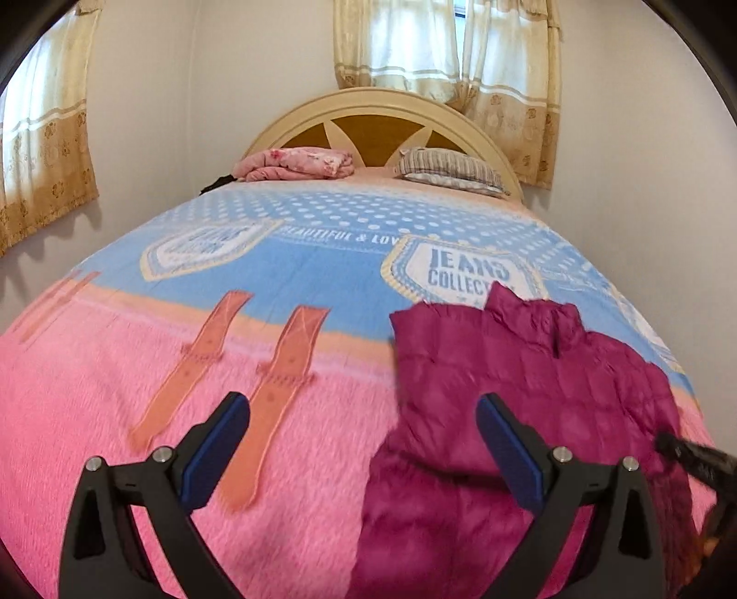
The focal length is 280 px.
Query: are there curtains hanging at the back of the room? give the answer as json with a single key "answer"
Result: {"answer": "yes"}
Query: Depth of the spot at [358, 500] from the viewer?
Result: About 162 millimetres from the camera.
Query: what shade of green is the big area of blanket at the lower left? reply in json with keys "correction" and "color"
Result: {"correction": "that part of the blanket isn't green", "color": "pink"}
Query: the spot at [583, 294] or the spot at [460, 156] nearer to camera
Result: Looks like the spot at [583, 294].
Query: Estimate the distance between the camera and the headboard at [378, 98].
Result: About 1314 millimetres from the camera.
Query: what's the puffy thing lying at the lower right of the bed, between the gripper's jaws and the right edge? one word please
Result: jacket
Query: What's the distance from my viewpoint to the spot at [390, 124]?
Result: Approximately 1396 millimetres.
